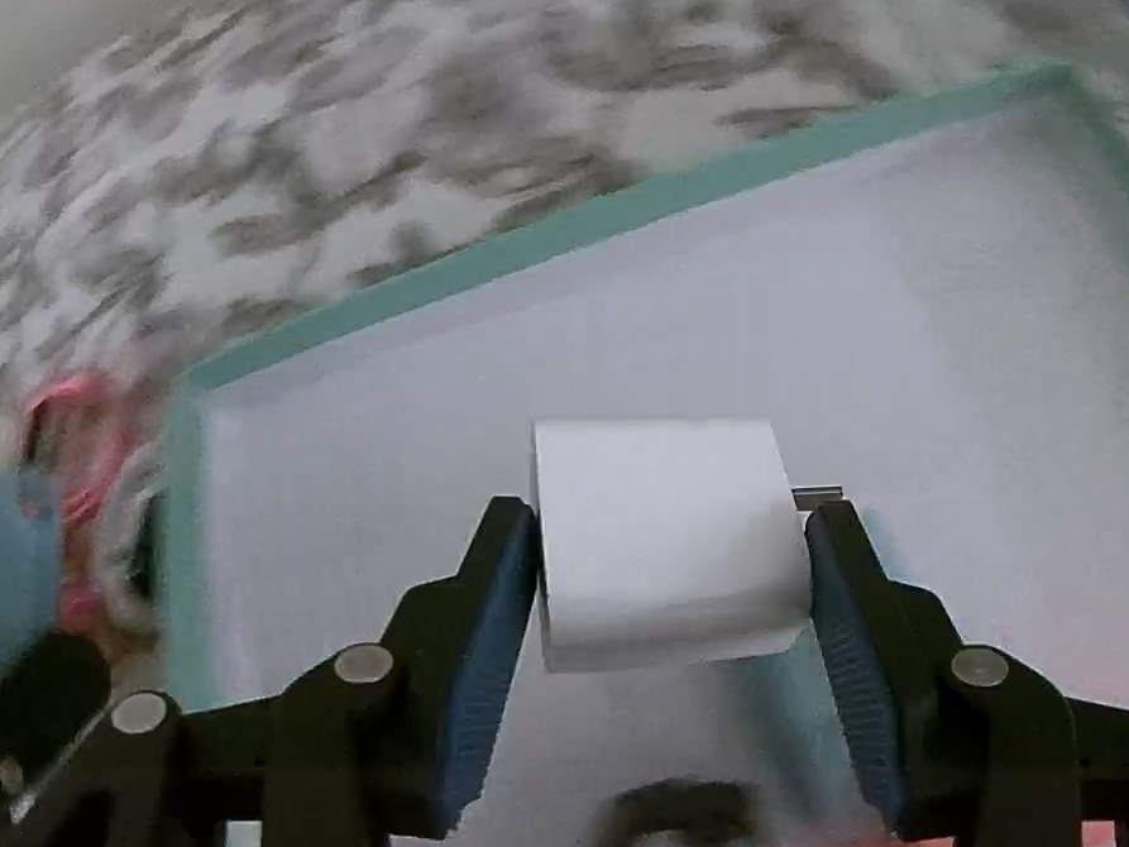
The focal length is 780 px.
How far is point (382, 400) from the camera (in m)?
0.229
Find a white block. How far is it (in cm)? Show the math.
Location: (671, 526)
Endpoints: (665, 420), (678, 662)
Apparent size = √((678 − 665)² + (662 − 420)²) = 242 px
Physical size ≈ 3.8 cm
Distance from the camera = focal length × physical size ÷ apparent size = 780 × 3.8 ÷ 242 = 12.2 cm
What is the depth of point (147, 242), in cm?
30.5
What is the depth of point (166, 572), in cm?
18.7
